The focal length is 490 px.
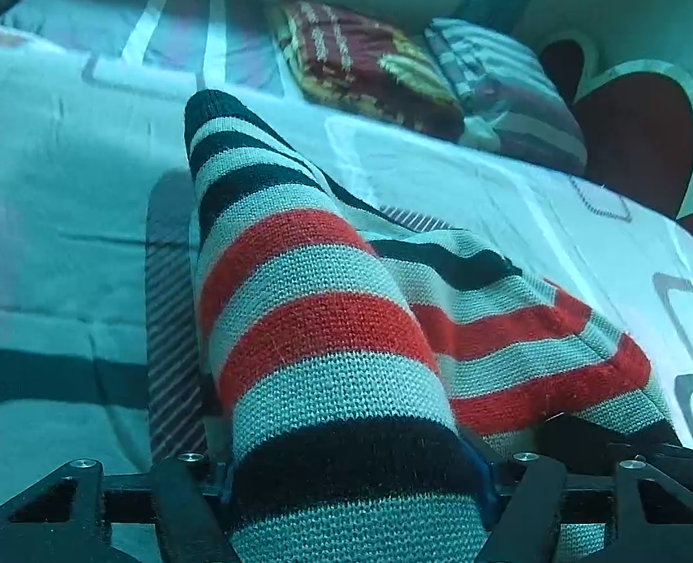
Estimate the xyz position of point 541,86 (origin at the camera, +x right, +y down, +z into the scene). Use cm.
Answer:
(64.5, -66.3, 145.1)

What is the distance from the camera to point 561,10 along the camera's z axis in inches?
70.53

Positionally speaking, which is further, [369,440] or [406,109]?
[406,109]

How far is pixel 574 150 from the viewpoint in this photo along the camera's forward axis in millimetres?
1449

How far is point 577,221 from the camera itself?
53.7 centimetres

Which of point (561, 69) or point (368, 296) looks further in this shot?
point (561, 69)

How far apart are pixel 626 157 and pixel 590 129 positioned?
0.714 ft

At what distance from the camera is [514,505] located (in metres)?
0.079

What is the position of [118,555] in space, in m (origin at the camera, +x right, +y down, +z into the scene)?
(-0.035, 0.040, 0.059)

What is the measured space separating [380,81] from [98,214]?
109.0 cm

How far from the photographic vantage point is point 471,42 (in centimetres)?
152.2

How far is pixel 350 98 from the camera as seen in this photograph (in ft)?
3.927

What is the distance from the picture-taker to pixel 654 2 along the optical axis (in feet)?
4.853

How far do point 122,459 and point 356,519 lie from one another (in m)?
0.121

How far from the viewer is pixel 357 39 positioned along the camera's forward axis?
1.285 meters

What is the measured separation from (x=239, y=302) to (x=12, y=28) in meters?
1.184

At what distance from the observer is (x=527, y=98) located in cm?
137.6

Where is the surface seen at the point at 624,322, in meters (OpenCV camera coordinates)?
(0.284, 0.038, 0.439)

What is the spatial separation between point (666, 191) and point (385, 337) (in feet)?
5.524

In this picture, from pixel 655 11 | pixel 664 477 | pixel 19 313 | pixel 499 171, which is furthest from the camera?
pixel 655 11

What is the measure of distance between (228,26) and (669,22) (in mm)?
1665

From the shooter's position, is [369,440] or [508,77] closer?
[369,440]

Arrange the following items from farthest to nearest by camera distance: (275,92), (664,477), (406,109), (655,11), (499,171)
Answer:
(655,11), (406,109), (275,92), (499,171), (664,477)
